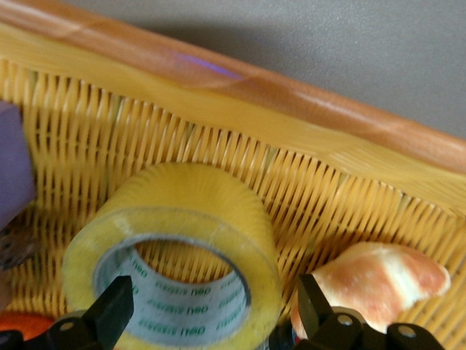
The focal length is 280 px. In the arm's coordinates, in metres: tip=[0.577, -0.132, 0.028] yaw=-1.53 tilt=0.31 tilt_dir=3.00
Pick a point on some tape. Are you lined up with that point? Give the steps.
Tape: at (194, 205)
Going straight down, the gripper lands at: (219, 256)
Offset right in the image ≈ -0.005 m
Offset up in the image ≈ 0.061 m
Image right, in the arm's axes = (cos(yaw), sin(yaw)) = (cos(-1.53), sin(-1.53)) = (0.041, -0.999)
Image up, in the arm's axes = (-sin(yaw), cos(yaw)) = (0.999, 0.041)
Move = offset right * image right + offset up * image up = -0.005 * (0.041, -0.999) + 0.061 * (0.999, 0.041) = (0.061, 0.007) m
Goal = tip + move = (0.577, -0.132) + (0.061, 0.007) = (0.638, -0.125) m
Length of the move = sqrt(0.061^2 + 0.007^2) = 0.061 m
Lined up (within 0.02 m)? 0.061 >= 0.02, so no
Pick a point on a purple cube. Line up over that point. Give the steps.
Purple cube: at (17, 180)
Going straight down, the gripper lands at: (219, 256)
Offset right in the image ≈ -0.106 m
Offset up in the image ≈ 0.059 m
Image right, in the arm's axes = (cos(yaw), sin(yaw)) = (cos(-1.53), sin(-1.53)) = (0.041, -0.999)
Image up, in the arm's axes = (-sin(yaw), cos(yaw)) = (0.999, 0.041)
Move = offset right * image right + offset up * image up = -0.106 * (0.041, -0.999) + 0.059 * (0.999, 0.041) = (0.055, 0.108) m
Goal = tip + move = (0.577, -0.132) + (0.055, 0.108) = (0.632, -0.024) m
Length of the move = sqrt(0.055^2 + 0.108^2) = 0.121 m
Lined up to begin with (within 0.02 m)? 0.121 >= 0.02, so no
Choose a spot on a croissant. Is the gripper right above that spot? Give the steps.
Croissant: at (377, 280)
Going straight down, the gripper lands at: (219, 256)
Offset right in the image ≈ 0.082 m
Offset up in the image ≈ 0.019 m (measured parallel to the ground, though from here the point appears below the landing spot)
Image right, in the arm's axes = (cos(yaw), sin(yaw)) = (cos(-1.53), sin(-1.53)) = (0.041, -0.999)
Image up, in the arm's axes = (-sin(yaw), cos(yaw)) = (0.999, 0.041)
Move = offset right * image right + offset up * image up = 0.082 * (0.041, -0.999) + 0.019 * (0.999, 0.041) = (0.022, -0.081) m
Goal = tip + move = (0.577, -0.132) + (0.022, -0.081) = (0.599, -0.213) m
Length of the move = sqrt(0.022^2 + (-0.081)^2) = 0.084 m
Lined up (within 0.02 m)? 0.084 >= 0.02, so no
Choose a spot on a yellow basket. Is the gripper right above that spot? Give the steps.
Yellow basket: at (117, 98)
Going straight down, the gripper lands at: (219, 256)
Offset right in the image ≈ -0.048 m
Offset up in the image ≈ 0.100 m
Image right, in the arm's axes = (cos(yaw), sin(yaw)) = (cos(-1.53), sin(-1.53)) = (0.041, -0.999)
Image up, in the arm's axes = (-sin(yaw), cos(yaw)) = (0.999, 0.041)
Move = offset right * image right + offset up * image up = -0.048 * (0.041, -0.999) + 0.100 * (0.999, 0.041) = (0.098, 0.052) m
Goal = tip + move = (0.577, -0.132) + (0.098, 0.052) = (0.675, -0.080) m
Length of the move = sqrt(0.098^2 + 0.052^2) = 0.111 m
Lined up (within 0.02 m)? 0.111 >= 0.02, so no
